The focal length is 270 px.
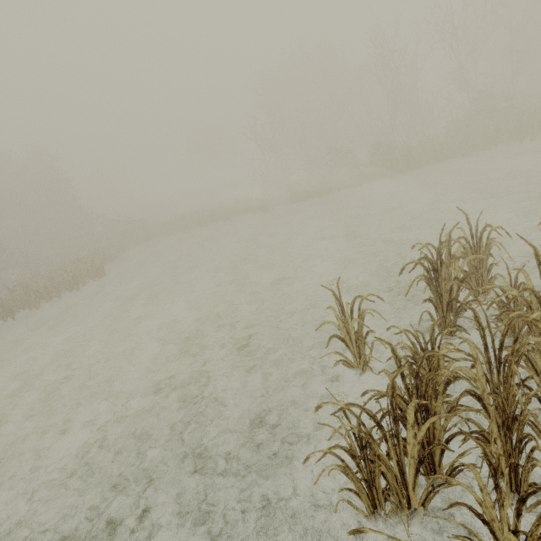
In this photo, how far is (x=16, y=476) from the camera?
4.90m

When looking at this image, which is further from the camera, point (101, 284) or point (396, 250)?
point (101, 284)

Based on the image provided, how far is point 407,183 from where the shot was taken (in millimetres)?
17219

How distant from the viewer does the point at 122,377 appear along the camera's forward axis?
6.93m

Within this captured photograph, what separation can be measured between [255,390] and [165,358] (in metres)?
3.29

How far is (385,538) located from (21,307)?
72.9ft

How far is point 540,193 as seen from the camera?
8969mm

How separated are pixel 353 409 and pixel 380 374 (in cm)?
77

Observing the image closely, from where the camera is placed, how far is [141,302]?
12.4 m

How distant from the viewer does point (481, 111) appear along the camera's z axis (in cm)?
2100

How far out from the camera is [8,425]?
6.54 m

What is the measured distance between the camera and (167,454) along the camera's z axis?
14.0 ft

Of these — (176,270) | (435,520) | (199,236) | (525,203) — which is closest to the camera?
(435,520)

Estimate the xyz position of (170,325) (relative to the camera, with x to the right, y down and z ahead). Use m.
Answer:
(-3.34, 1.82, 9.02)

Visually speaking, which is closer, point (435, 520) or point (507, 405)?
point (507, 405)

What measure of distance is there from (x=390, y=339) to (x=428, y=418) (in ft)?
9.17

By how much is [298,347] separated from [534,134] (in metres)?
20.9

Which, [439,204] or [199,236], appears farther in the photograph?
[199,236]

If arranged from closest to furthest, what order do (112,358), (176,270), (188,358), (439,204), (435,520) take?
(435,520), (188,358), (112,358), (439,204), (176,270)

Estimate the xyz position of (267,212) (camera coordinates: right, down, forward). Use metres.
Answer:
(-0.28, -5.51, 25.72)

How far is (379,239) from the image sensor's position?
9891 mm
